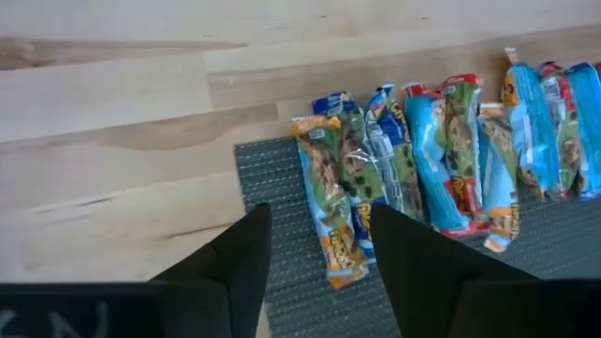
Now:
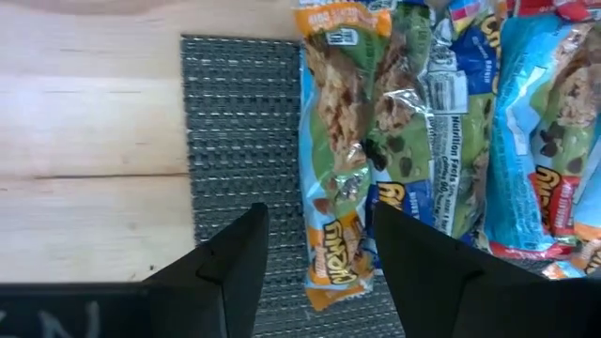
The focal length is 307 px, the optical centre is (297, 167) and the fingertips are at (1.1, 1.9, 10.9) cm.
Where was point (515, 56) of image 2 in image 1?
[414, 119]
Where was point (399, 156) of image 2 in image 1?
[363, 186]
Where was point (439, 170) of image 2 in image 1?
[390, 190]
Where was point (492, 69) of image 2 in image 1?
[402, 130]
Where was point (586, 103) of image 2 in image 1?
[462, 136]
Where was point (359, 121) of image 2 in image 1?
[334, 173]
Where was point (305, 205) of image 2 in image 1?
[316, 223]
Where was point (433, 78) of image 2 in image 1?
[372, 140]
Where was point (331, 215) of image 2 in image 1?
[332, 226]
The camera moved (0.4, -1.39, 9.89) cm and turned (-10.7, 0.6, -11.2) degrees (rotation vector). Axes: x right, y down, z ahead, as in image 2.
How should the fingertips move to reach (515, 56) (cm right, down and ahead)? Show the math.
Same point in image 1: (414, 119)
Lens distortion: small
Corrected for the turn = (414, 119) rotated by (10.7, -0.6, 11.2) degrees = (428, 83)
Parallax in x = 428 - 515 = -87 px
Pixels from centre = 428 - 297 = 131 px
Depth = (focal length * move right - pixels from centre * move ahead) / parallax = (307 * 0.4 - 131 * 9.89) / (-87) = (122.8 - 1295.59) / (-87) = -1172.79 / (-87) = 13.5 cm
Right of the camera ≈ 9.7 cm
Down from the camera ≈ -5.0 cm
From the fingertips = (right, down, depth) - fingertips = (9.7, -5.0, 13.5) - (1.1, 1.9, 10.9) = (8.6, -6.9, 2.6) cm
Would closing now pinch that exact spot? no
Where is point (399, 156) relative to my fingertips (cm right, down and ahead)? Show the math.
Same point in image 1: (363, 186)
Lens distortion: small
Corrected for the turn = (363, 186) rotated by (10.7, -0.6, 11.2) degrees = (360, 141)
Parallax in x = 360 - 399 = -39 px
Pixels from centre = 360 - 297 = 63 px
Depth = (focal length * move right - pixels from centre * move ahead) / parallax = (307 * 0.4 - 63 * 9.89) / (-39) = (122.8 - 623.07) / (-39) = -500.27 / (-39) = 12.8 cm
Right of the camera = (x - centre x) * depth / focal length = (399 - 297) * 12.8 / 307 = 4.3 cm
Down from the camera = (y - centre y) * depth / focal length = (156 - 167) * 12.8 / 307 = -0.5 cm
From the fingertips = (right, down, depth) - fingertips = (4.3, -0.5, 12.8) - (1.1, 1.9, 10.9) = (3.2, -2.4, 1.9) cm
Would closing now pinch that exact spot? no
